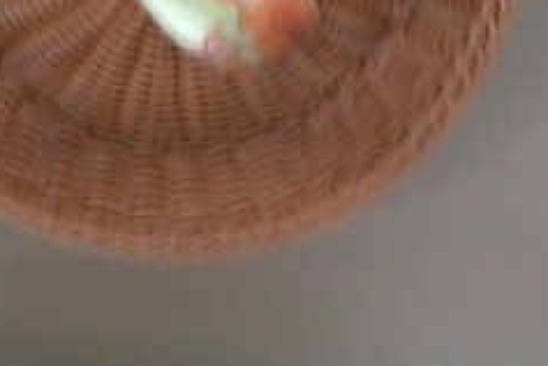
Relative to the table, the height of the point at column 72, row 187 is 41 millimetres.
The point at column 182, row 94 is 16 millimetres above the table.
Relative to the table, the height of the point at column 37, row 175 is 42 millimetres.
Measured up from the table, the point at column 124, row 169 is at 24 millimetres.
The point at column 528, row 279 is 0 millimetres above the table.
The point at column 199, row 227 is 51 millimetres above the table.
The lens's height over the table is 416 millimetres.
